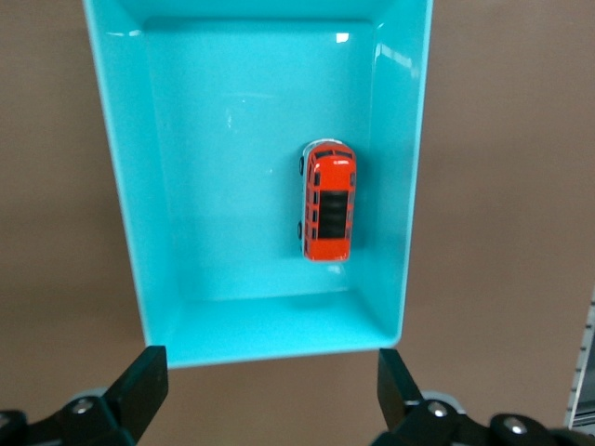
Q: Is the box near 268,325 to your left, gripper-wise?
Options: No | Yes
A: Yes
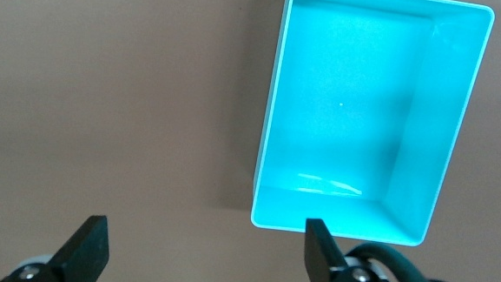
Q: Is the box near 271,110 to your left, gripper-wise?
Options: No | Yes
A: No
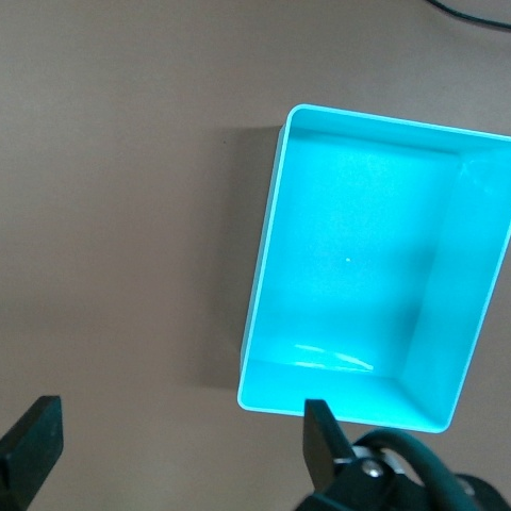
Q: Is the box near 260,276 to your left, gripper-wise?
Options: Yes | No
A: No
